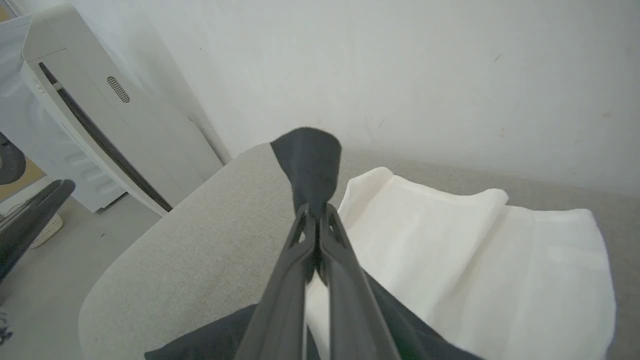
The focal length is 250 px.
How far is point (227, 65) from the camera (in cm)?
71.9
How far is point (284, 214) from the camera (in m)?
0.353
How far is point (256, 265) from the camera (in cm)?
29.9
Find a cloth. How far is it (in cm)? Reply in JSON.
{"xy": [492, 266], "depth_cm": 23.5}
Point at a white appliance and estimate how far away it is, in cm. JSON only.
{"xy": [143, 141], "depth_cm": 79.2}
